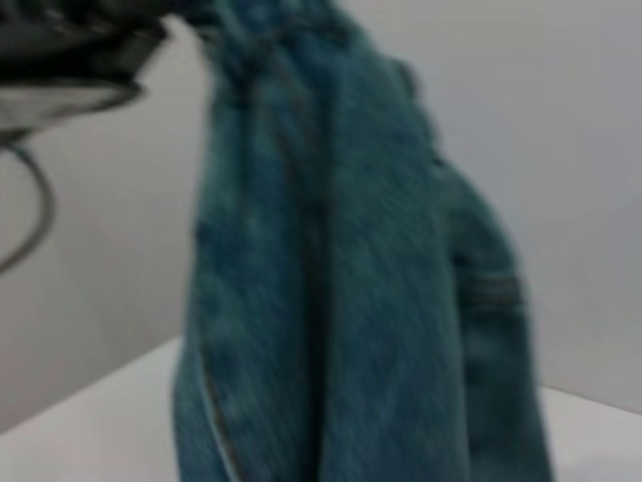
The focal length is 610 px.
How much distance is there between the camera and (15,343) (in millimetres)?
774

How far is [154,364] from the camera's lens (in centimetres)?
64.9

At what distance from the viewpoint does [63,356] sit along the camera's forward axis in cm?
82.1

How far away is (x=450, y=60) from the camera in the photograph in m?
0.340

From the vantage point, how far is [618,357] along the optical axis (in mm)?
360

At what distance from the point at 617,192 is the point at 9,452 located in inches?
21.89

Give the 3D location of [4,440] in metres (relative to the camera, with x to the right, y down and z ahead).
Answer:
(-0.313, 0.191, 0.592)

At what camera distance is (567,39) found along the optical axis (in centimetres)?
28.8

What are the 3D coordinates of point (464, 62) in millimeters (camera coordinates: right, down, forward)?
(75, -98, 334)

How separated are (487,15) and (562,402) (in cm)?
24.9

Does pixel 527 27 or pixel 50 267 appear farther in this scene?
pixel 50 267

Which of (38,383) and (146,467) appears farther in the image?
(38,383)

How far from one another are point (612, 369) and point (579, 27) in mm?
203

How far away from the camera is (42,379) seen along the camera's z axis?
80.1 centimetres

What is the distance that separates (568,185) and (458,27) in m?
0.102

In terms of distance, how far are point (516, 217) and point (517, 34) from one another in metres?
0.108

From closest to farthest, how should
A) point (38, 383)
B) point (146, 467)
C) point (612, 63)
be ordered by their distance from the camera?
point (612, 63) → point (146, 467) → point (38, 383)

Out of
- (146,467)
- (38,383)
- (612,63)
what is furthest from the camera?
(38,383)

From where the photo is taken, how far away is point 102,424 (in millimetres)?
562

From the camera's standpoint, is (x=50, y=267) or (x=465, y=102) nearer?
(x=465, y=102)

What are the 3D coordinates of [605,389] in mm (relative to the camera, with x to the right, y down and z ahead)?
(172, 91, 380)

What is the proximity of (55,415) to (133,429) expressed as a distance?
12.6 cm

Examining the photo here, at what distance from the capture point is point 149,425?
1.754 feet
